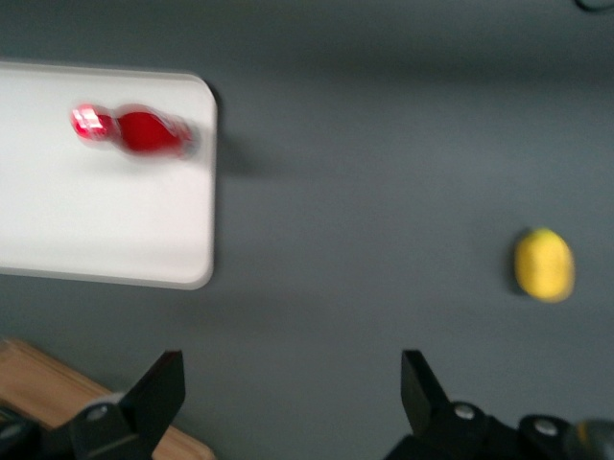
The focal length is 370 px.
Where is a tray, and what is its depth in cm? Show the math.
Pixel: (96, 220)
Edges: (98, 280), (113, 70)
Span in pixels = √((113 - 98)² + (280 - 70)²) = 211 px
Real span ≈ 27.7 cm
Distance = focal length × real span / span in pixels = 370 × 27.7 / 211 = 48.6 cm
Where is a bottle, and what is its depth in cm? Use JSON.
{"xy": [144, 131], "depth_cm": 36.5}
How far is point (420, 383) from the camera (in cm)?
11.0
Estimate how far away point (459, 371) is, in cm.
51.1
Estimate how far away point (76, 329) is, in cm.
51.7
